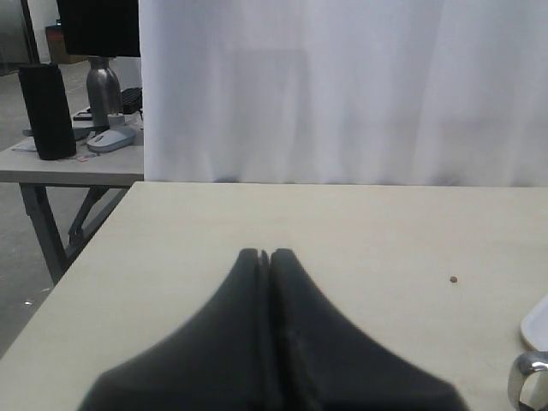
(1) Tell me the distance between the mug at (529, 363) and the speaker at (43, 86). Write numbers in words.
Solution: Eighty-seven centimetres.
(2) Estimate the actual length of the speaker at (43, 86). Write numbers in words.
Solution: Nineteen centimetres.
